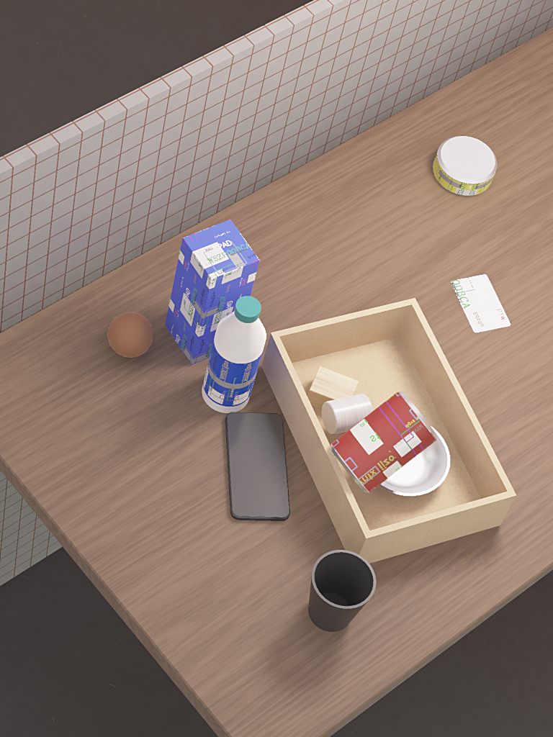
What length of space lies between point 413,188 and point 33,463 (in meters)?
0.690

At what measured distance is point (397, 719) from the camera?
122.40 inches

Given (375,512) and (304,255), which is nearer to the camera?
(375,512)

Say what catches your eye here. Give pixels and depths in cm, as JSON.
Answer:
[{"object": "card", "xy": [480, 303], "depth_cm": 247.1}, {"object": "bottle", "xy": [235, 358], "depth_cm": 221.0}]

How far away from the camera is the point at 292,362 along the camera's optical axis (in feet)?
7.756

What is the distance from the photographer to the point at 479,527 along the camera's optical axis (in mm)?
2265

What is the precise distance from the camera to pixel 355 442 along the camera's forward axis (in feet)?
7.159

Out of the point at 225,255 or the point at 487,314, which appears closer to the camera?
the point at 225,255

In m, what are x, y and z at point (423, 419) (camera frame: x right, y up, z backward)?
(0.172, -0.060, -2.175)

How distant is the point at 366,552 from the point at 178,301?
15.40 inches

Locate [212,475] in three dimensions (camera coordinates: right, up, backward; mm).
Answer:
(-77, -130, -2257)

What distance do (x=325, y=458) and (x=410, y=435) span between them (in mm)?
111

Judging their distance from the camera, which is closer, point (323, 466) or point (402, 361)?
point (323, 466)

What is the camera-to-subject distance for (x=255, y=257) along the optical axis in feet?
7.279

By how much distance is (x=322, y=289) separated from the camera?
2441mm

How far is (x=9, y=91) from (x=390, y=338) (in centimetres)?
156.9

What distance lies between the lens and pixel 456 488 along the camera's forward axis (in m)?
2.301

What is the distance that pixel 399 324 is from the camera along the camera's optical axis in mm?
2388
